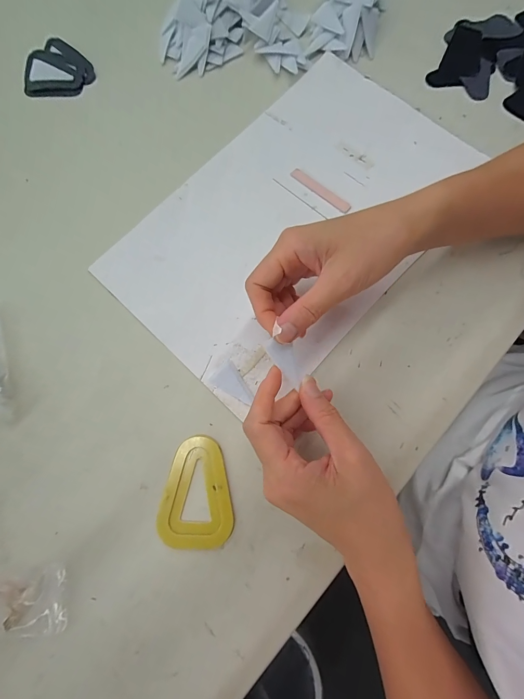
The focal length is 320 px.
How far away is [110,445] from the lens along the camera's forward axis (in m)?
0.280

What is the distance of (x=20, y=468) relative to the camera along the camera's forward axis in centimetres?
27.9

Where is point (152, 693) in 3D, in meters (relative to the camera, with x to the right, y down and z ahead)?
(-0.082, 0.256, 0.235)

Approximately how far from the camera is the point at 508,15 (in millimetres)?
374

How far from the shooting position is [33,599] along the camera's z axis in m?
0.248

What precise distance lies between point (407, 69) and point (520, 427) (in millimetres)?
402

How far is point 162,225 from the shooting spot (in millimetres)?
327

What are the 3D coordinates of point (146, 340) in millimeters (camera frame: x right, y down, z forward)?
(-110, -9, 300)

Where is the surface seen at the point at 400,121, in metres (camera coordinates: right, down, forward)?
(0.147, -0.242, 0.336)

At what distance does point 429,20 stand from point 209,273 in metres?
0.424

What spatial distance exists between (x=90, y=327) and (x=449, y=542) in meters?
0.399

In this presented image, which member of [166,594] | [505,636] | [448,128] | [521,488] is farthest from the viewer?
[448,128]

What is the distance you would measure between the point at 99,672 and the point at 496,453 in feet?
1.185

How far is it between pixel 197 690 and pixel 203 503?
129mm

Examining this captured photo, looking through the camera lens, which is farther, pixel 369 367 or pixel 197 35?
pixel 197 35

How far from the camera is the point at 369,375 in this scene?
0.283 meters

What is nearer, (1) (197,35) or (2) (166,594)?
(2) (166,594)

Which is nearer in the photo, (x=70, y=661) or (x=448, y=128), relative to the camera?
(x=70, y=661)

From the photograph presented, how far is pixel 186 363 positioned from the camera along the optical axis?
292 mm

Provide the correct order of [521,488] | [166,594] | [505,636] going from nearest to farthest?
[505,636] < [521,488] < [166,594]

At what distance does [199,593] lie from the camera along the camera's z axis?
9.83 inches

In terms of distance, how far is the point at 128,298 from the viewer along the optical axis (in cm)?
31.0

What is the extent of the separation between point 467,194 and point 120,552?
1.245ft
